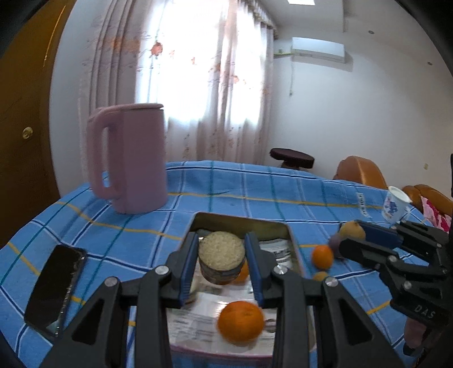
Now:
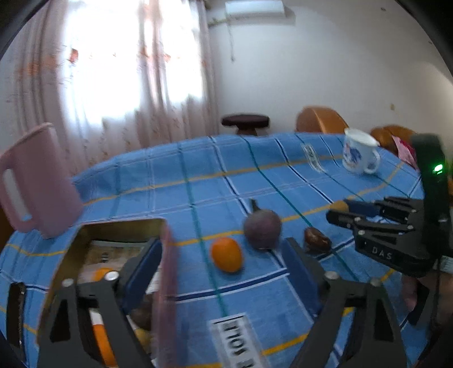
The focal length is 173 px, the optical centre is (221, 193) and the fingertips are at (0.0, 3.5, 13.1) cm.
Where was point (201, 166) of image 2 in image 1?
[286, 191]
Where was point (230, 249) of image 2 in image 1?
[326, 253]
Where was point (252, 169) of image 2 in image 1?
[322, 204]
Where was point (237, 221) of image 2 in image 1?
[319, 238]
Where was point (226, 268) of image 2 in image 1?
[322, 266]
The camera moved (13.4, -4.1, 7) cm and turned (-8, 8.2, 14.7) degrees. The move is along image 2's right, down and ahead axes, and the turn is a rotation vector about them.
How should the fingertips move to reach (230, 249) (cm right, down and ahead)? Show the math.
In image 1: (326, 253)
Lens distortion: too large to triangulate
Depth by eye ≈ 17.6 cm
Right of the camera = (x - centre x) × depth / focal length = (230 - 221) × 17.6 / 173 = 0.9 cm
Down from the camera = (y - centre y) × depth / focal length = (249 - 193) × 17.6 / 173 = 5.7 cm
Offset = (right, down, depth) - fingertips = (0.9, 5.7, 17.6) - (0.0, 3.5, 13.1) = (0.9, 2.2, 4.5) cm
If I closed now, would that point be between the fingertips? no
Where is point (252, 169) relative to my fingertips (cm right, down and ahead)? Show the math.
In image 1: (322, 204)
Lens distortion: too large to triangulate
Depth by eye ≈ 37.1 cm
Right of the camera = (x - centre x) × depth / focal length = (252 - 221) × 37.1 / 173 = 6.6 cm
Down from the camera = (y - centre y) × depth / focal length = (169 - 193) × 37.1 / 173 = -5.1 cm
Offset = (right, down, depth) - fingertips = (6.6, -5.1, 37.1) - (0.0, 3.5, 13.1) = (6.6, -8.6, 24.0) cm
If I closed now, would that point be between the fingertips? no
